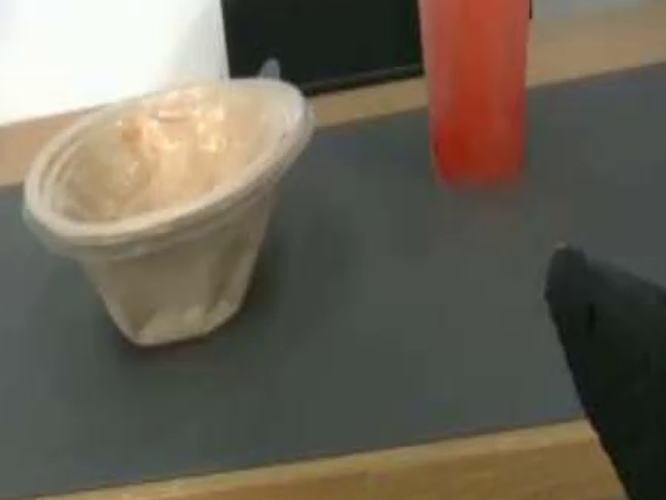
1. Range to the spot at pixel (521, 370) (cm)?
31.3 cm, roughly.
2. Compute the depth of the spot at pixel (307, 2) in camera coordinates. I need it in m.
Around 0.720 m.
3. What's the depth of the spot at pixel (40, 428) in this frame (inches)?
Close to 12.4 in.
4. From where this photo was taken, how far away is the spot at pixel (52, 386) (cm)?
It's about 34.2 cm away.
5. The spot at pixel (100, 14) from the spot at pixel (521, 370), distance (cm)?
It's about 70.5 cm.
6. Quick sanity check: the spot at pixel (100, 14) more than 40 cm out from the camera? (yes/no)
Yes.
